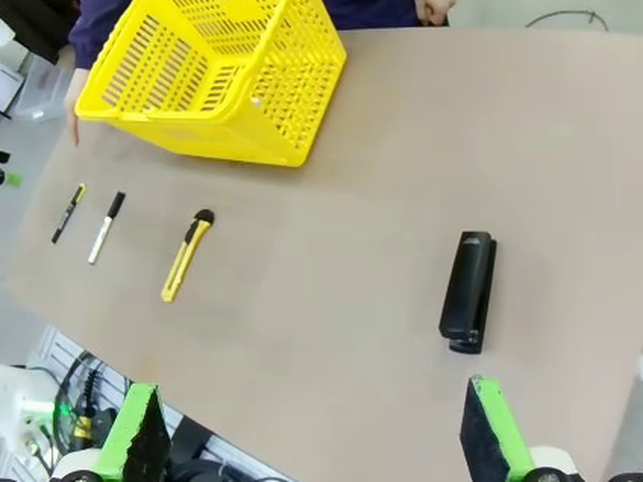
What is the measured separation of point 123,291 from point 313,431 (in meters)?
0.414

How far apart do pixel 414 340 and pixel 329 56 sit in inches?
15.40

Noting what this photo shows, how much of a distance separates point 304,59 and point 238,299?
0.317 m

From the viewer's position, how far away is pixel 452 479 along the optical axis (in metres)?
0.491

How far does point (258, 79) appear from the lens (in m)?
0.629

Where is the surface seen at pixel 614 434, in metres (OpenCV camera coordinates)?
(0.267, 0.177, 0.429)

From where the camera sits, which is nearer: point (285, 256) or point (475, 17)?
point (285, 256)

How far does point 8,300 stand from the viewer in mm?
2751

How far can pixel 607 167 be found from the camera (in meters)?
0.520

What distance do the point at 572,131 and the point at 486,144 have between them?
0.334 feet

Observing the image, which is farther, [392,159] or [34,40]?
[34,40]

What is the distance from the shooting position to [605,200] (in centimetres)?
51.1

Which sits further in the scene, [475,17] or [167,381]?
[475,17]

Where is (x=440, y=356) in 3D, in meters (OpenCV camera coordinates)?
(0.121, 0.118, 0.544)

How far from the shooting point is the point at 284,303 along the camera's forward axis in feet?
2.185

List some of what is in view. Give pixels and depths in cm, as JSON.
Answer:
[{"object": "stapler", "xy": [470, 290], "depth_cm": 50.5}]

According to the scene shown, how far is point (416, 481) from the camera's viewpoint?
508 mm

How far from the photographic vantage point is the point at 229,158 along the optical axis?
781 mm
